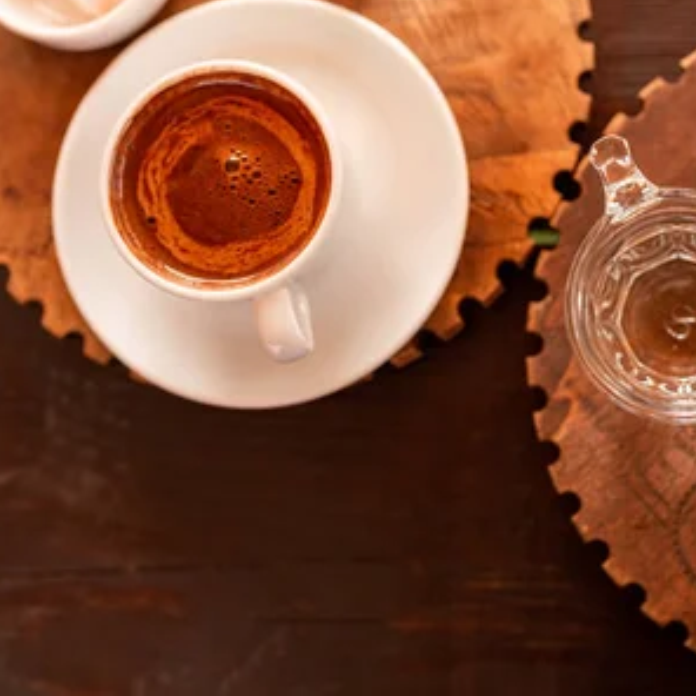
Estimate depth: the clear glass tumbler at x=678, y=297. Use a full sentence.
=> Measured from the camera, the clear glass tumbler at x=678, y=297 is 53.7 centimetres away.
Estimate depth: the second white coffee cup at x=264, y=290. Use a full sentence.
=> Measured from the camera, the second white coffee cup at x=264, y=290 is 48.5 centimetres away.
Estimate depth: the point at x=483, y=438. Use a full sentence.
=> Measured from the camera, the point at x=483, y=438 is 55.8 centimetres away.
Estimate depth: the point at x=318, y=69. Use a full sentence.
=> Measured from the camera, the point at x=318, y=69 is 51.2 centimetres away.
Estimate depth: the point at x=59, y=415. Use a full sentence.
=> Measured from the camera, the point at x=59, y=415 is 56.2 centimetres away.
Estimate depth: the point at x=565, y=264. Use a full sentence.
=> Measured from the camera, the point at x=565, y=264 is 52.1 centimetres away.
